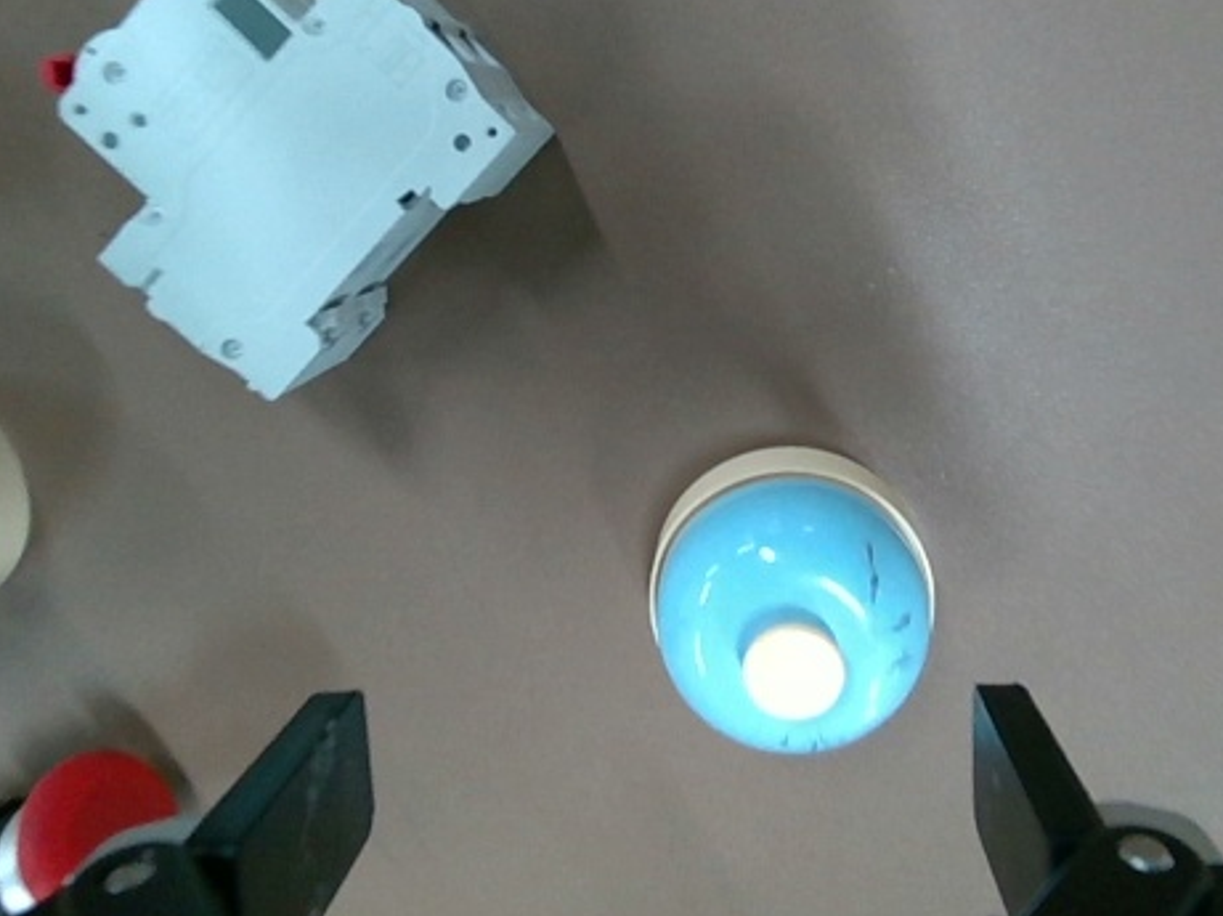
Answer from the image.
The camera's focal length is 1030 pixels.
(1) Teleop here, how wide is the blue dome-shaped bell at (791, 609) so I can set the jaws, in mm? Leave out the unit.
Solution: 58
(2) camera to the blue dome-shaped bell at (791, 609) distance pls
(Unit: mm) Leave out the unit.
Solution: 202
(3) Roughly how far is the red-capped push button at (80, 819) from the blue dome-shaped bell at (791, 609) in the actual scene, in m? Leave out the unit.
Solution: 0.167
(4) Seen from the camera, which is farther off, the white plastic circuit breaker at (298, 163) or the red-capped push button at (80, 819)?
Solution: red-capped push button
